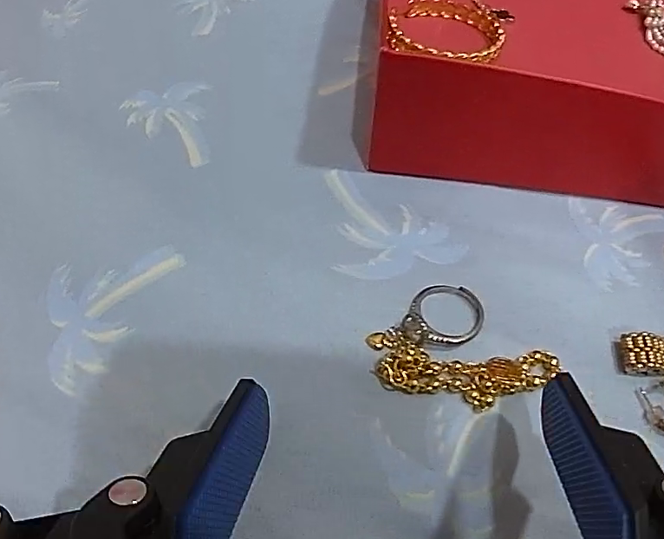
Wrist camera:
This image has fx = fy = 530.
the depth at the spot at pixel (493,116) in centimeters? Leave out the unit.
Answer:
15.6
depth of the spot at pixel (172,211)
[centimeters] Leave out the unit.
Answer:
16.9
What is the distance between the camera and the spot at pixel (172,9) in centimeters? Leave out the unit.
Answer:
25.0
